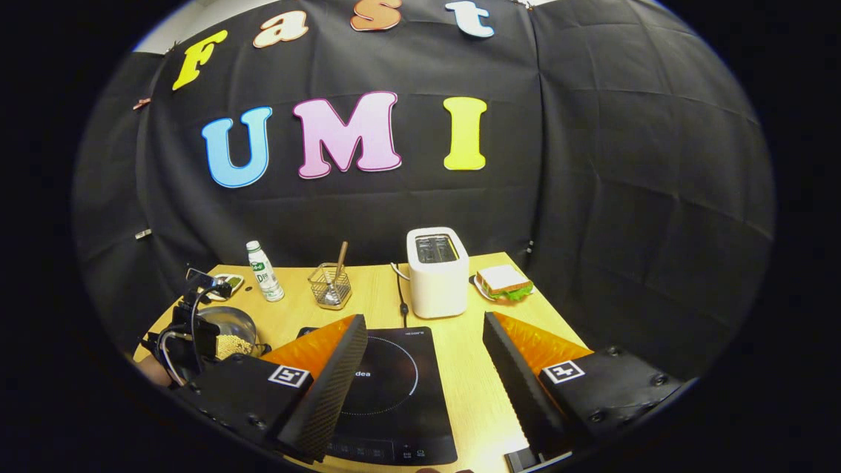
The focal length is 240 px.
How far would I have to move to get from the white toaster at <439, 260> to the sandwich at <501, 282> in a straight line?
About 7.3 in.
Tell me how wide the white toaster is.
That'd be about 4.7 in.
